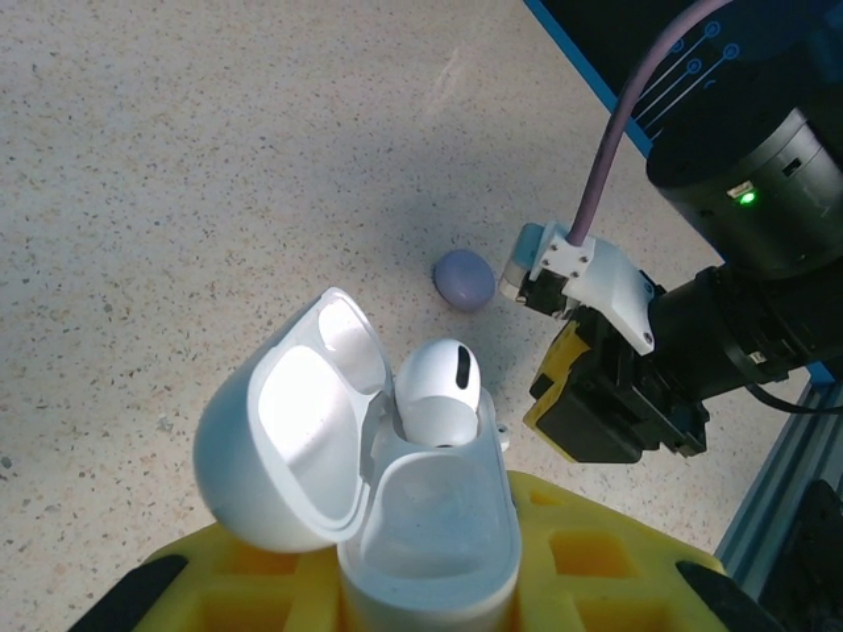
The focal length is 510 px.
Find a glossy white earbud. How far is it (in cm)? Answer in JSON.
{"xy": [437, 382], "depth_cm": 8.2}
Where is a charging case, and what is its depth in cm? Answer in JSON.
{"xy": [306, 461], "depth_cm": 6.1}
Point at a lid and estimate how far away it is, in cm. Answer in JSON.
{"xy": [282, 481], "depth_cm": 5.5}
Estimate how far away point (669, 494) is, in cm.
40.9
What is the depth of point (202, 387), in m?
0.277
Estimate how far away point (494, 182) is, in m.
0.488
